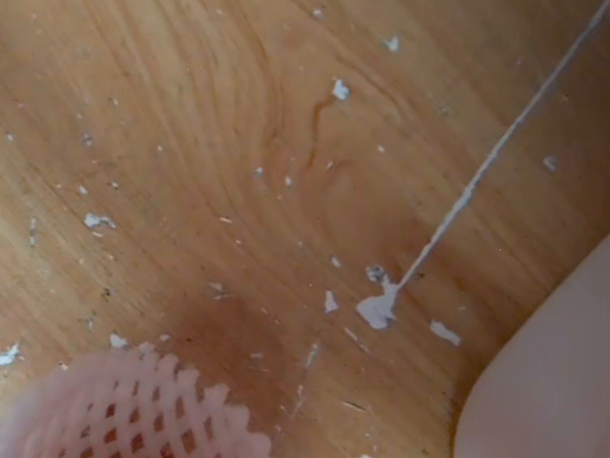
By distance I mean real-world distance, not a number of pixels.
Any idea how far pixel column 231, row 351 is from pixel column 0, row 46? Tell me briefly.

The distance is about 0.103 m.

Tell me how far into the scene pixel column 550, row 197 sits, measured from the camera. Tell me briefly.

Maybe 0.198 m.

How long would a straight line from pixel column 282, row 350 to pixel column 602, row 245 be? Tell me briefly.

The distance is about 0.092 m.

Between pixel column 422, row 232 and pixel column 0, row 46, which is further from where the shot was taken? Tell me briefly.

Pixel column 422, row 232.

From the camera's point of view, is pixel column 602, row 245 or pixel column 231, row 351 farther away? Tell me briefly.

Pixel column 602, row 245 is the farther one.

Measure how far pixel column 550, row 197 and pixel column 422, row 232 are from each other. Tell me briefly.

About 0.037 m apart.

What distance is pixel column 423, row 229 from the camera at? Tell me briefly.

0.187 m or so.

Report the depth value at pixel column 282, row 350. Tell me briefly.

It's about 0.173 m away.

